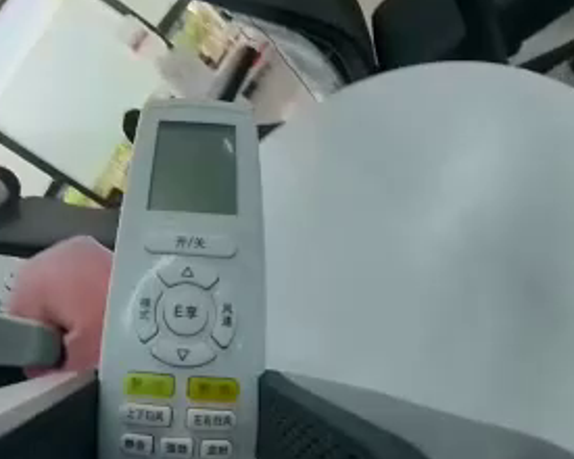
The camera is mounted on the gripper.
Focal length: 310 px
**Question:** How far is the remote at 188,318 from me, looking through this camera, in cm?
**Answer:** 8.9 cm.

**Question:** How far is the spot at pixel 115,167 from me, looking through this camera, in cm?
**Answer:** 281.1 cm.

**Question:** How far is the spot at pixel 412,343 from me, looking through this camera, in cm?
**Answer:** 15.2 cm.

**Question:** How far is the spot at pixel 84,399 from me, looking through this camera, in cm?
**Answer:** 6.9 cm.

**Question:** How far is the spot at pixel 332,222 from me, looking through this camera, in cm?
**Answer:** 23.5 cm.

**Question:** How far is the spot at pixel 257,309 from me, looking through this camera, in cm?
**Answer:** 9.7 cm.

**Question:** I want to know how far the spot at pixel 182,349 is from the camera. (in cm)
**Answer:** 8.7 cm.

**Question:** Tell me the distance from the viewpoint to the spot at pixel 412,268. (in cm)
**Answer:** 17.5 cm.

